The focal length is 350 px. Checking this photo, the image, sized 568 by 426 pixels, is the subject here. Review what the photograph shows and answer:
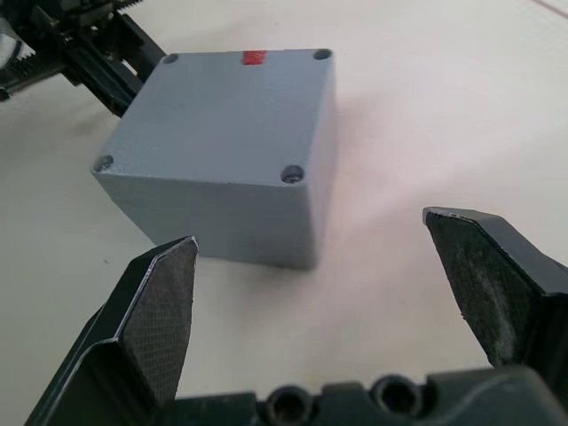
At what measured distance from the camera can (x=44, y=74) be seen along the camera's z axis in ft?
0.54

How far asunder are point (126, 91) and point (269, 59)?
7.2 centimetres

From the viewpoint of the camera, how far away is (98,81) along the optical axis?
16.2 centimetres

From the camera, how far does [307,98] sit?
12.8cm

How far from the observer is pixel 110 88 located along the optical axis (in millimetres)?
163

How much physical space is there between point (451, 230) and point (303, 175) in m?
0.04

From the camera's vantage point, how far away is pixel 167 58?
5.97 inches

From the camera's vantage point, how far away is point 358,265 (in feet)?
0.46

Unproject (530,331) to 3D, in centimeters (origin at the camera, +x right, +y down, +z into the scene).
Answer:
(4.6, 2.2, 6.3)

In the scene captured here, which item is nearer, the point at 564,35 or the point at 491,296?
the point at 491,296

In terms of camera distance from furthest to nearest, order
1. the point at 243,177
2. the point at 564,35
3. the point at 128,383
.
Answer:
1. the point at 564,35
2. the point at 243,177
3. the point at 128,383

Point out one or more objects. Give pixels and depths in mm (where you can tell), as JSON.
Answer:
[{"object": "pale tabletop", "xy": [426, 116]}, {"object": "lid", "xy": [235, 110], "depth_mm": 129}, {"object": "grey box", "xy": [226, 182], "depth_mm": 110}]

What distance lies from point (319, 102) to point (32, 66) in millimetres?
140

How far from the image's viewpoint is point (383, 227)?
14.9 centimetres

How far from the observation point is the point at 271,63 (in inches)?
5.60

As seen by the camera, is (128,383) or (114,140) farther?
(114,140)

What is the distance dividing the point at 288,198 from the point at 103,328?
65mm

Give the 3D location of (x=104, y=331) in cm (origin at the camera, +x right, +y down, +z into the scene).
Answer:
(-3.2, 2.1, 6.2)
